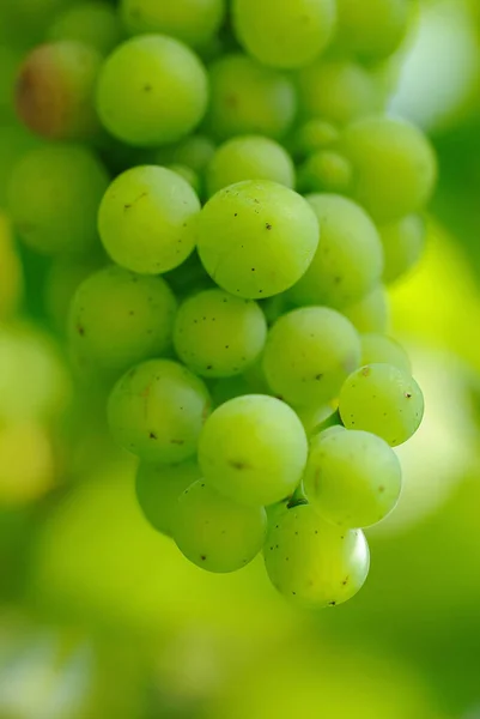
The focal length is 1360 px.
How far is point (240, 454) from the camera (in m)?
0.16
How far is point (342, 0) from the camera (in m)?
0.20
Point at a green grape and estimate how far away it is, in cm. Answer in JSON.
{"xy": [256, 237], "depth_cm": 16.6}
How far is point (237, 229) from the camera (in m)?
0.17
